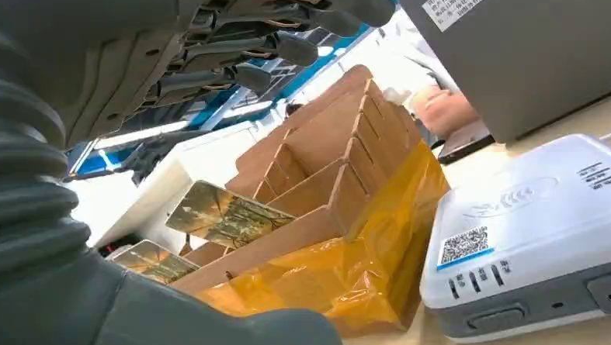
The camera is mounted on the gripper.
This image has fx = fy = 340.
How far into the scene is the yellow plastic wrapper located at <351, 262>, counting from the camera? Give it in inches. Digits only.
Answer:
6.3
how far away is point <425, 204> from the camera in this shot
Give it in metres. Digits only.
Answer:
0.225
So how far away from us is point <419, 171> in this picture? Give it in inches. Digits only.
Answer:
9.1
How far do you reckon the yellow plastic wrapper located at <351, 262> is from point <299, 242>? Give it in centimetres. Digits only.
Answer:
2.8
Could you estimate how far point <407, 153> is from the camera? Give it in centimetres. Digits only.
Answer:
22.9
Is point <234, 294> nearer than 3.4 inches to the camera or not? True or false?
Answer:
False
